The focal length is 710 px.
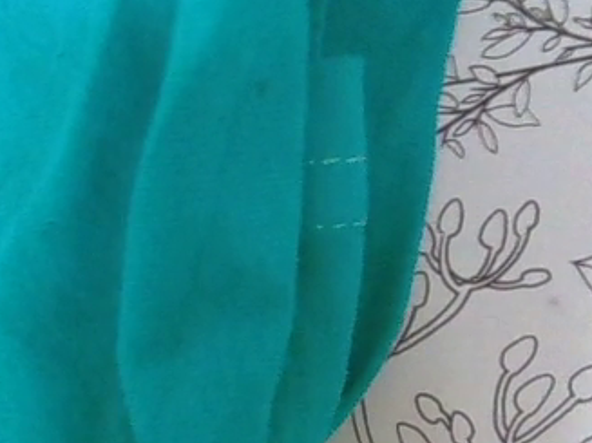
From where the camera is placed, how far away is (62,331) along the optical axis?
0.089 m

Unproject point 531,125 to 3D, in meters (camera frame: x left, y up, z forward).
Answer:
(-0.029, 0.012, 0.095)

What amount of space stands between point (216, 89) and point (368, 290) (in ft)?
0.103

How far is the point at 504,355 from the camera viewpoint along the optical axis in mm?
94

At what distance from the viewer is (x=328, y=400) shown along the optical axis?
0.087 m

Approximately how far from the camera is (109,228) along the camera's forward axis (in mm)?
89

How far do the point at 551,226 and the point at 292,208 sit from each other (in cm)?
3.4

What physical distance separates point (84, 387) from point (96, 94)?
0.038 m

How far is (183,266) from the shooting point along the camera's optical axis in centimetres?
8.2

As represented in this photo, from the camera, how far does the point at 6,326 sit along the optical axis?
0.088 meters

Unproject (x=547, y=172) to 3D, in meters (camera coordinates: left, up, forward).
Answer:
(-0.031, 0.006, 0.095)

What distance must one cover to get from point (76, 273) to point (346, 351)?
3.6cm

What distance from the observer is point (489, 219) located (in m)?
0.094

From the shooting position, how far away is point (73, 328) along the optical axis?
0.089 m

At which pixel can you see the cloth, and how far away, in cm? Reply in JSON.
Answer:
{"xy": [232, 301], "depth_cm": 8.2}
